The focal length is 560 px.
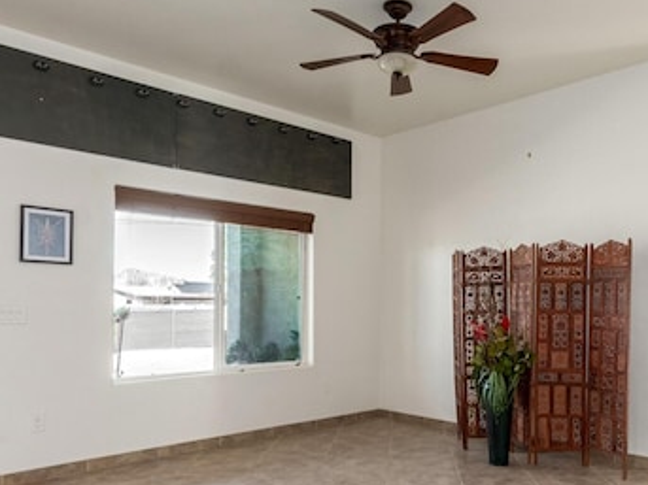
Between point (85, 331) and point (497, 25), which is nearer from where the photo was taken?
point (497, 25)

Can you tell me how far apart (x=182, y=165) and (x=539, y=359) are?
3380 mm

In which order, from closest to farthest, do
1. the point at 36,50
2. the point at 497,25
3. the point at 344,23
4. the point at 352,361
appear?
the point at 344,23
the point at 497,25
the point at 36,50
the point at 352,361

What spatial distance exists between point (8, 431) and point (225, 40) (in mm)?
3104

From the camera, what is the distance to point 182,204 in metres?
5.02

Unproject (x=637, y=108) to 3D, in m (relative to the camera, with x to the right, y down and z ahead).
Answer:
(2.49, -1.07, 4.17)

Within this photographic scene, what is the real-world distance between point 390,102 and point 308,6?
1.75 meters

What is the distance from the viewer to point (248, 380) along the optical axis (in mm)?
5296

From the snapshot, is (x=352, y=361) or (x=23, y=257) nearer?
(x=23, y=257)

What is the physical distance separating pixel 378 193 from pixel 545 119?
2.17 m

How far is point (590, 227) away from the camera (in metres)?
4.40

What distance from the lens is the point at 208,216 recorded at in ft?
16.9

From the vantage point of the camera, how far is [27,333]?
4280mm

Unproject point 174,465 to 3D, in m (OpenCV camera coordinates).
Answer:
(-1.15, 1.78, 4.54)

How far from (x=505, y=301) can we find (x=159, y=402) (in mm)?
3015

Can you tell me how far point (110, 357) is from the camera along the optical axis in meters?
4.60

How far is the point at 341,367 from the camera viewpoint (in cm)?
592

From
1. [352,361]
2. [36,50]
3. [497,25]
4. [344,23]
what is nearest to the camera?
[344,23]

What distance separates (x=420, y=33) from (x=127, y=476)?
3679mm

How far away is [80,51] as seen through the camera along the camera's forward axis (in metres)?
4.68

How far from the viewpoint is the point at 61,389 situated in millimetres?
4358

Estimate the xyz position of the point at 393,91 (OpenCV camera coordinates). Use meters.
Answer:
(0.49, -1.01, 3.83)
